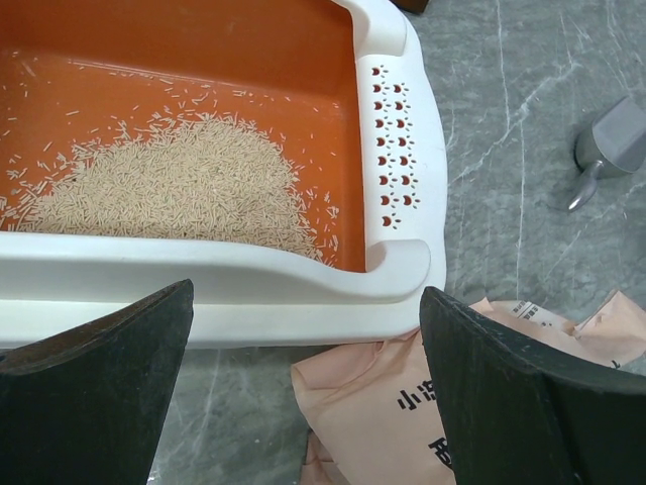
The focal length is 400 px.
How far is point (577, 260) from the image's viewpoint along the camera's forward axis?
1.492ft

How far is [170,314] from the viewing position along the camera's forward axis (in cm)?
12.7

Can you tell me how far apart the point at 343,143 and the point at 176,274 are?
0.253 meters

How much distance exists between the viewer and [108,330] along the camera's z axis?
95 mm

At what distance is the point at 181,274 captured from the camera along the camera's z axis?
19.7 centimetres

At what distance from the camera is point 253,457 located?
1.015 ft

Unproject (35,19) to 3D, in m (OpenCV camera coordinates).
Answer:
(-0.234, -0.184, 0.320)

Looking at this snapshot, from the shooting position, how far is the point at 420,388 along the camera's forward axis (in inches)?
9.33

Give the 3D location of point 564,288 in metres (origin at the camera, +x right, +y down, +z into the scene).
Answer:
(0.272, 0.048, 0.438)

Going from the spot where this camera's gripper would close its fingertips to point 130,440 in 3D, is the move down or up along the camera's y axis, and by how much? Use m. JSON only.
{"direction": "down", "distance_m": 0.033}

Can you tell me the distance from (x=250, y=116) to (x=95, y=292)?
0.786ft

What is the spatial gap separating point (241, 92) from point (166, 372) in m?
0.328

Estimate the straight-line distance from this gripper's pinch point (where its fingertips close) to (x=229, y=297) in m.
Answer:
0.085

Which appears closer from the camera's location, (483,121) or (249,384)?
(249,384)

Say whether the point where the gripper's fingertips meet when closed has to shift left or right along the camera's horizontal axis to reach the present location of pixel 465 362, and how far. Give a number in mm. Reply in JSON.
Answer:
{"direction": "right", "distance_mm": 43}

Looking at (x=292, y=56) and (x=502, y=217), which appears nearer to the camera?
(x=292, y=56)

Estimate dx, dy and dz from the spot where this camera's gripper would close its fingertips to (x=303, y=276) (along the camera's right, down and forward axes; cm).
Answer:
(-0.4, -0.1, 6.0)

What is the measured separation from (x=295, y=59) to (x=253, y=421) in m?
0.320

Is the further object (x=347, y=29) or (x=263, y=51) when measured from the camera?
(x=263, y=51)

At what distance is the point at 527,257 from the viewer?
1.431 feet

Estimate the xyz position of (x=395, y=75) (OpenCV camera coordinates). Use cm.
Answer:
(5.9, -13.6, 31.4)

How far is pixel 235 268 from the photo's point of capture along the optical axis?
0.196m

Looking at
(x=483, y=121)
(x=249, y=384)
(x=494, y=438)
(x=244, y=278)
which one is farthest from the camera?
(x=483, y=121)

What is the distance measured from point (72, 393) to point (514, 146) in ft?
1.688

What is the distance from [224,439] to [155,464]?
0.168 feet

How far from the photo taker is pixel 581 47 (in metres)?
0.571

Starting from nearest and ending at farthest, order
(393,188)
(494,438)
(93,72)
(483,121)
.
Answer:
(494,438)
(393,188)
(93,72)
(483,121)
